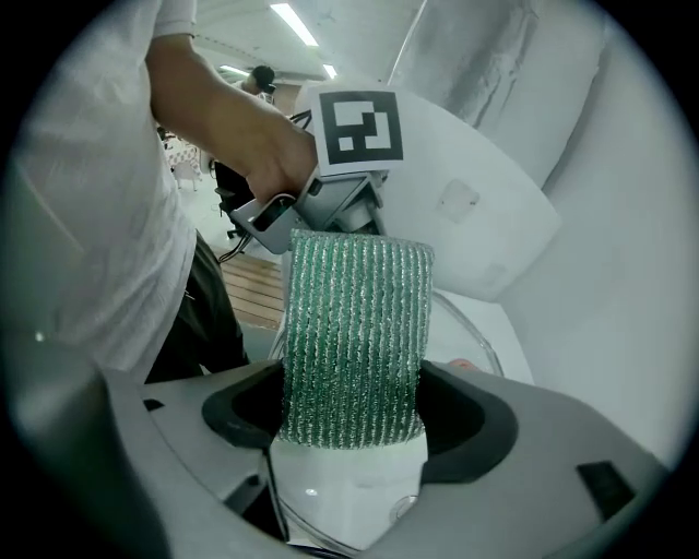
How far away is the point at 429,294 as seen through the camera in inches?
3.27

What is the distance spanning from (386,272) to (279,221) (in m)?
0.105

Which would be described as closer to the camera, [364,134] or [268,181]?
[364,134]

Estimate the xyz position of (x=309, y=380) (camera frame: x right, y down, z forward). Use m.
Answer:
(-0.019, 0.047, 0.068)

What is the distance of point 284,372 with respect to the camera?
0.069m

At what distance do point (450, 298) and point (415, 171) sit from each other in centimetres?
21.3

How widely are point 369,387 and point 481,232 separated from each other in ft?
0.985

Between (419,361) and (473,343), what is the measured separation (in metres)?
0.214

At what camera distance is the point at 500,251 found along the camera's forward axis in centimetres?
25.3

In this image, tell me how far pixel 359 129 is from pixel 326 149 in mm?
26

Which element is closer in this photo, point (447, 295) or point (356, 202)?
point (356, 202)

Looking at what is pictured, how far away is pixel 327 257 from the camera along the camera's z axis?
83 millimetres

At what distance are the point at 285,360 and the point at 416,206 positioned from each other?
24.7cm

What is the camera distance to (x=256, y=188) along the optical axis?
12.0 cm

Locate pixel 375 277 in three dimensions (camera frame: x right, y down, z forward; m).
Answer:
(0.012, -0.001, 0.083)

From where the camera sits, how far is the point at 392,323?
0.077m

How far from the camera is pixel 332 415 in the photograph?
0.066 meters

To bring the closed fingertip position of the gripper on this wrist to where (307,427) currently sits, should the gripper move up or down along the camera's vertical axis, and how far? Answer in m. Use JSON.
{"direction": "down", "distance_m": 0.020}

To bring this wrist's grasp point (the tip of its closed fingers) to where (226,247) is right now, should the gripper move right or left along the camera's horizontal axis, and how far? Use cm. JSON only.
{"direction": "left", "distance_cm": 131.0}

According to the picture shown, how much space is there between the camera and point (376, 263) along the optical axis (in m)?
0.084

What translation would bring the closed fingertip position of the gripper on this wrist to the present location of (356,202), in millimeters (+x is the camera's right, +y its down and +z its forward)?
(11, -112, 14)

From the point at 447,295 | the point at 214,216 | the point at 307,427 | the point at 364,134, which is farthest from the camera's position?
the point at 214,216

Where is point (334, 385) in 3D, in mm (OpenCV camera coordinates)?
(-8, 50, 69)

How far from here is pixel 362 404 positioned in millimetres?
68

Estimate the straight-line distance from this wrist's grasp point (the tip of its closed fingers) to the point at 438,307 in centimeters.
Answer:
19.8

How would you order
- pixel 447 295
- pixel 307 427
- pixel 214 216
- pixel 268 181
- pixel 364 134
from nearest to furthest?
1. pixel 307 427
2. pixel 364 134
3. pixel 268 181
4. pixel 447 295
5. pixel 214 216

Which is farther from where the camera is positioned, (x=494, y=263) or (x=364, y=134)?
(x=494, y=263)
